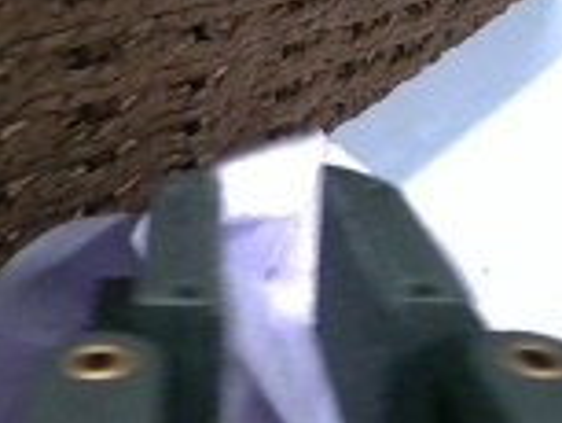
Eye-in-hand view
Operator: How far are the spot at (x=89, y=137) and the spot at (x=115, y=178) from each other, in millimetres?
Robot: 12 millimetres
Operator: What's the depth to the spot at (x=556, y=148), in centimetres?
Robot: 22.9 centimetres
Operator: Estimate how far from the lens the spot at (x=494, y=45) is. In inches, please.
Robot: 10.1 inches
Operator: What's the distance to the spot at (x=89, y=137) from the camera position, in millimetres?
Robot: 131 millimetres
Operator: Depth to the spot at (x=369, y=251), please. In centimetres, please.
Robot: 8.9 centimetres
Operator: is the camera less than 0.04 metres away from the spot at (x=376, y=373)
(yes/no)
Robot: no
